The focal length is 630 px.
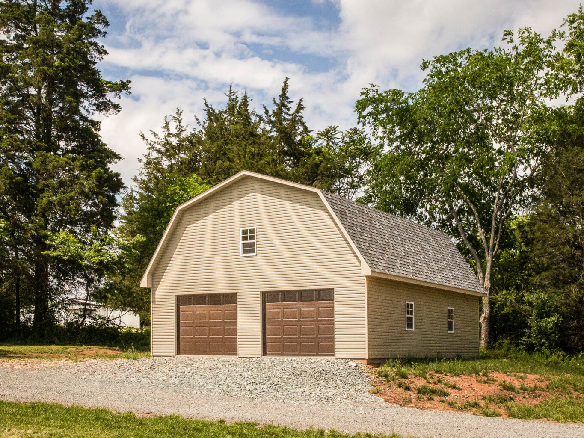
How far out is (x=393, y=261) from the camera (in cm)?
2096

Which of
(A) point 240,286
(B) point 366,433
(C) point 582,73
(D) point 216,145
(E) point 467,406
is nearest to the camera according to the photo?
(B) point 366,433

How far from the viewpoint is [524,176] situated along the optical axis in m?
34.4

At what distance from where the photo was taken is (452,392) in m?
15.6

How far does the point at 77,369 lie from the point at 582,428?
13542mm

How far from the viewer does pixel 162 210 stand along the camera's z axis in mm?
43823

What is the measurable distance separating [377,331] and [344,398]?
17.9 ft

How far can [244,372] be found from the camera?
1716 centimetres

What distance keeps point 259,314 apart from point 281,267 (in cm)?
176

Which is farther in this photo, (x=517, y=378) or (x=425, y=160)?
(x=425, y=160)

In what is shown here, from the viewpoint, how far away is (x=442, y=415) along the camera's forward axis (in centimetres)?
1292

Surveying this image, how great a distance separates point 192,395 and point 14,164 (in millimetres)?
22788

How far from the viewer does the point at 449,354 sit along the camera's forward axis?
24.7 metres

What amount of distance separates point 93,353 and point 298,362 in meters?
11.3

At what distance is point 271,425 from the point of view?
423 inches

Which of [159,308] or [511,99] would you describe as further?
[511,99]

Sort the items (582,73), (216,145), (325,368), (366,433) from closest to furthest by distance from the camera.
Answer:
(366,433), (325,368), (582,73), (216,145)

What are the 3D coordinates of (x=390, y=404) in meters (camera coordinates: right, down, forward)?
(2.25, 4.23, 14.31)

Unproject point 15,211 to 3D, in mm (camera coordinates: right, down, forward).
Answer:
(-14029, -380, 31841)

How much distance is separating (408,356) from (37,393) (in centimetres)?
1256

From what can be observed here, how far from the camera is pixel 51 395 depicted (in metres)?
13.2

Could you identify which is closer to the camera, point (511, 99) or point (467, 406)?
point (467, 406)

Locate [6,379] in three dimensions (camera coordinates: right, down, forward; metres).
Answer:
(-7.08, 3.97, 15.55)
